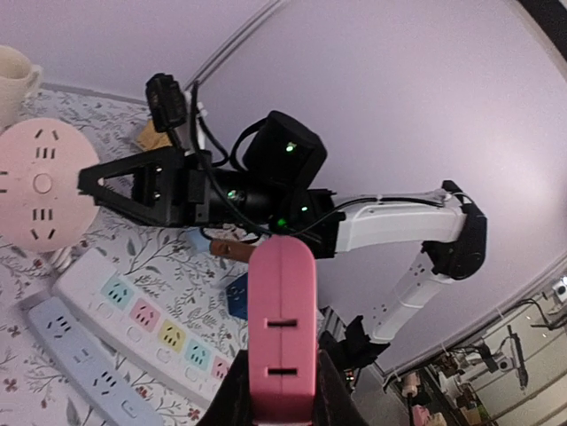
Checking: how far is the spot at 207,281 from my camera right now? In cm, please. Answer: 49.0 cm
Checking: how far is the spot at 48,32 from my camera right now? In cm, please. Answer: 35.1 cm
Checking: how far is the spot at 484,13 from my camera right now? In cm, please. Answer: 55.2 cm
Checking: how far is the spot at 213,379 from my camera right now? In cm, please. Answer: 33.1 cm
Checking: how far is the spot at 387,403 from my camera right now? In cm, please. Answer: 67.6 cm
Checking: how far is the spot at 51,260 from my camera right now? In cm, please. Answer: 27.9 cm
